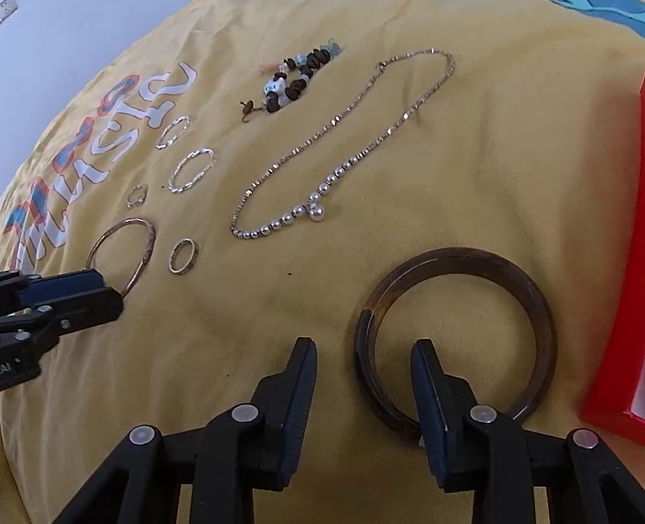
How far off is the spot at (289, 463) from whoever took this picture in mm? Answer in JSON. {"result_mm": 68}
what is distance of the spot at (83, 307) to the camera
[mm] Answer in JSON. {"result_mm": 146}
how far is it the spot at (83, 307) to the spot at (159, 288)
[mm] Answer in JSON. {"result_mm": 46}
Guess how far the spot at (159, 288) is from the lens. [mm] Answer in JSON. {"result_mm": 176}
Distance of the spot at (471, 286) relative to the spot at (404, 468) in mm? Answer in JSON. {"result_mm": 71}
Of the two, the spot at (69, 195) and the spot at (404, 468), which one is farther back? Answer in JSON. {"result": "spot at (69, 195)"}
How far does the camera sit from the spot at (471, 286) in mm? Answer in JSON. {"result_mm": 122}
